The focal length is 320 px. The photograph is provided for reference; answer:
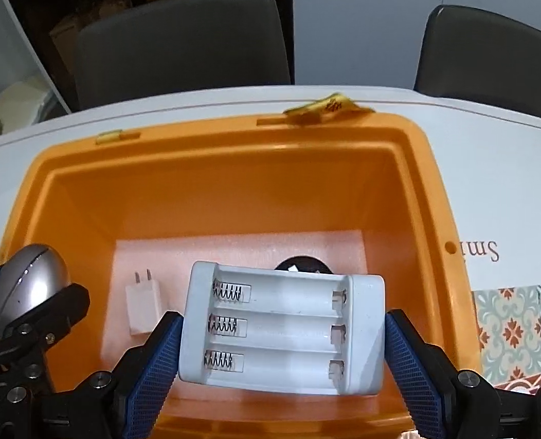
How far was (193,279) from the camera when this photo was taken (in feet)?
0.379

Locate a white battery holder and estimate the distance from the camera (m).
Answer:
[284, 331], 0.112 m

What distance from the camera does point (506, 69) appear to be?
0.363m

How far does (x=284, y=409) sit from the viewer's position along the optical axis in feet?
0.731

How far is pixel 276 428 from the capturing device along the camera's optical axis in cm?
11.7

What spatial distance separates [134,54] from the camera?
1.463 ft

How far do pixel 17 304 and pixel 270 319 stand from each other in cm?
12.5

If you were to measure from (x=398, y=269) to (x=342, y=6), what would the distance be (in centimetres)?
72.4

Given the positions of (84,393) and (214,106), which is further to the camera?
(214,106)

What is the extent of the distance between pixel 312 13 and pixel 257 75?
0.352 metres

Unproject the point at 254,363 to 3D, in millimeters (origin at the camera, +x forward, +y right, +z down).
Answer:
(107, -6, 52)

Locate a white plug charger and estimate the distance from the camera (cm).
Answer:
(142,306), 25.4 cm

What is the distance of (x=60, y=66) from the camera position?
0.874 meters

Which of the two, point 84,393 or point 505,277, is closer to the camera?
point 84,393

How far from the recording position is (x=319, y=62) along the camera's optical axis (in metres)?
0.791

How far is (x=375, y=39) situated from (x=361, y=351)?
850 mm

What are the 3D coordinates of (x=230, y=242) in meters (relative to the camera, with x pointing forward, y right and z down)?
(0.302, -0.039, 0.022)

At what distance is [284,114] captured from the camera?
19.6 cm

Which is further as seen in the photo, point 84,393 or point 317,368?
point 317,368
